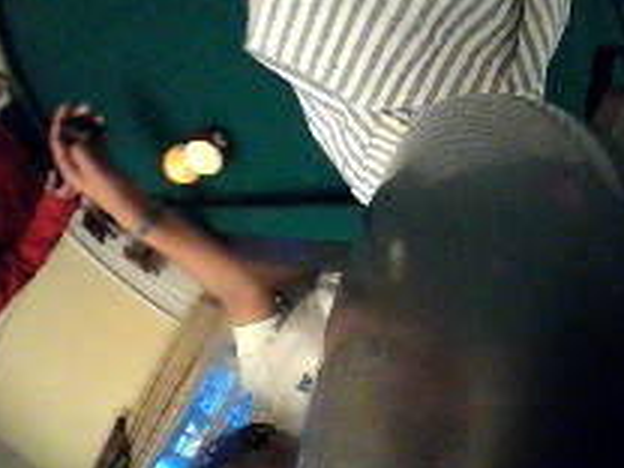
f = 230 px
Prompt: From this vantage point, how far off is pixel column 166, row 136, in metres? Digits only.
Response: 0.285

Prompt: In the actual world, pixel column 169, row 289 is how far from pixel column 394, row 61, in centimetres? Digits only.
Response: 265.7

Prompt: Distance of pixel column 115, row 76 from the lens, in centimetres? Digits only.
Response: 21.9

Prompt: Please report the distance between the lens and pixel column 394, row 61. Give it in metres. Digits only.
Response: 0.112

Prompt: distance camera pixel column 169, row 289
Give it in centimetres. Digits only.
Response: 216.8

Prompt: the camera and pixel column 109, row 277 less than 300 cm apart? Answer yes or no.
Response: Yes

